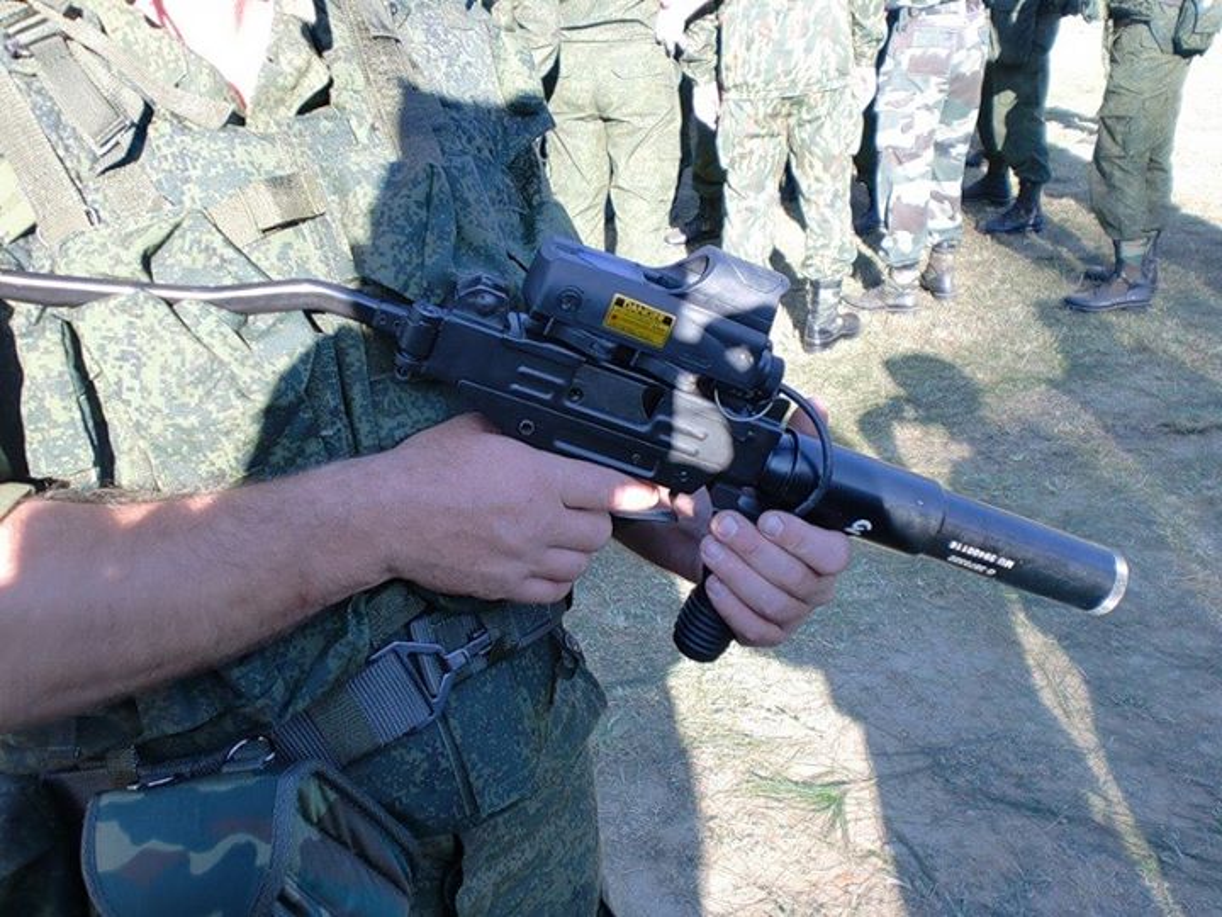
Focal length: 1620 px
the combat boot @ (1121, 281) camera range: 4.8 m
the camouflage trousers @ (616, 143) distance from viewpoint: 4.9 m
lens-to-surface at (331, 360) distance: 2.0 m
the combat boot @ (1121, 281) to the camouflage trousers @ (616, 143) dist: 1.6 m
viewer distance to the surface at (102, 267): 1.9 m
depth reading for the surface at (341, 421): 2.0 m
